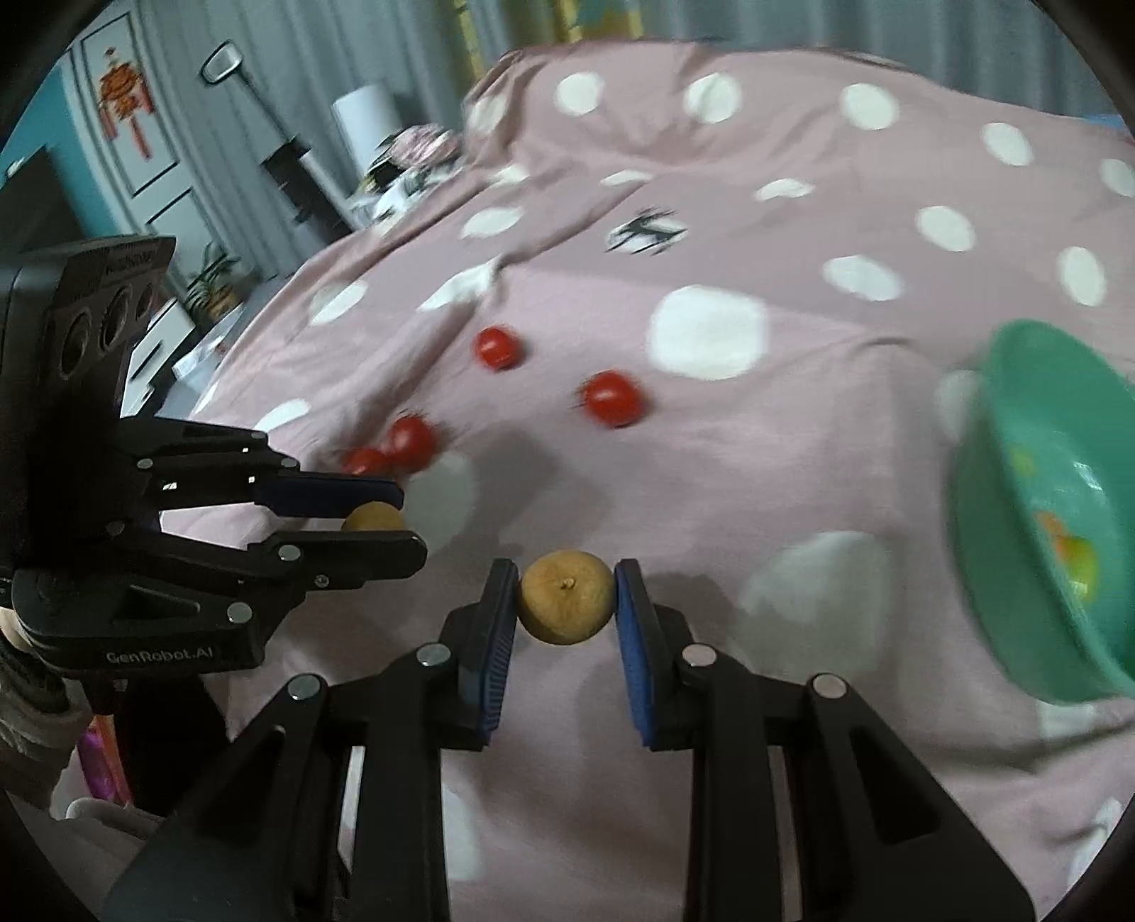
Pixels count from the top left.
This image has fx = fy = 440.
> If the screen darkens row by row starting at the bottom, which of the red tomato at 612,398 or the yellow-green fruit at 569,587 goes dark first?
the yellow-green fruit
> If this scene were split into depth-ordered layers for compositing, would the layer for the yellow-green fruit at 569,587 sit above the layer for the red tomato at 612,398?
yes
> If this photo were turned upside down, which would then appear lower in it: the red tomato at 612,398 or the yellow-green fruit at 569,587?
the red tomato
